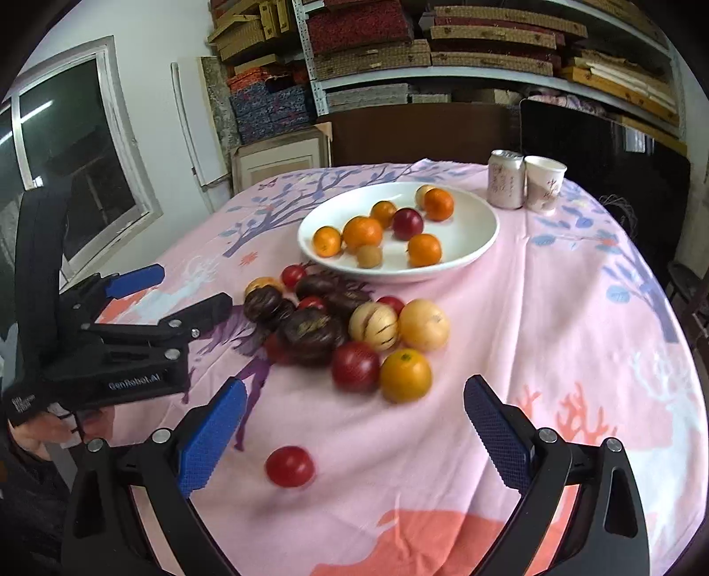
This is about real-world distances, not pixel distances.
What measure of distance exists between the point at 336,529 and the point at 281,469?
0.05 metres

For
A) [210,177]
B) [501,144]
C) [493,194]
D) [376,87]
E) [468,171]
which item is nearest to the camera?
[493,194]

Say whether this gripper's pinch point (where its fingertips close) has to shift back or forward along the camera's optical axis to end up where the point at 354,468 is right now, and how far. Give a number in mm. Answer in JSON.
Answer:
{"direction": "forward", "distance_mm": 24}

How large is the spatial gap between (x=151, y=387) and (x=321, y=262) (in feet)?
0.67

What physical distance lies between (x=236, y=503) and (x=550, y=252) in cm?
40.8

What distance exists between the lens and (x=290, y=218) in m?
0.47

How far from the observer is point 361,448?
0.16 meters

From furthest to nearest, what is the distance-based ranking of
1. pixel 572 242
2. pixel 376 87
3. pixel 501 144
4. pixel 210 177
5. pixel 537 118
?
pixel 210 177 > pixel 376 87 > pixel 501 144 > pixel 537 118 > pixel 572 242

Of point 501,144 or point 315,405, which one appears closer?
point 315,405

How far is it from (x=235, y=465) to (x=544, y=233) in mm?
439

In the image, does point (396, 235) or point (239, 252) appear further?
point (239, 252)

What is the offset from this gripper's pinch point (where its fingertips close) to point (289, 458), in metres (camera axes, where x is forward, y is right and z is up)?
(0.016, -0.043, -0.060)

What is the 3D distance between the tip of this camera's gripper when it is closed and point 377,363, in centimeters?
6.3

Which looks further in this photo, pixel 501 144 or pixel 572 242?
pixel 501 144

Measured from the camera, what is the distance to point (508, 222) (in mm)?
347

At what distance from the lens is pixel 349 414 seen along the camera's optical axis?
0.19 meters

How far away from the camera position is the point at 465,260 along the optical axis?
0.24 m

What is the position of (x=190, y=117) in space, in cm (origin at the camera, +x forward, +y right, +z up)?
(103.4, -91.1, 101.4)

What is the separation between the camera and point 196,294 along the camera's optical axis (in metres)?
0.34

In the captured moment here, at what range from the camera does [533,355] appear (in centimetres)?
18.6

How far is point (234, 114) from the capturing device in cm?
128.1

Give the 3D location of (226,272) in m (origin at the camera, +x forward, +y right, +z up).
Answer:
(0.367, -0.190, 0.043)

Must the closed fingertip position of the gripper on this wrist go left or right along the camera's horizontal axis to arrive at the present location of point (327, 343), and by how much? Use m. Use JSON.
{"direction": "left", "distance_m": 0.023}

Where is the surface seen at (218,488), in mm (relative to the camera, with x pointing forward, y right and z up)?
(145, -100, -135)

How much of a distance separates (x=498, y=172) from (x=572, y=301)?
246mm

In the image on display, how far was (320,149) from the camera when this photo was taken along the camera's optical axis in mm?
1153

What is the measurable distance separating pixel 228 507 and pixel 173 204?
150.4 centimetres
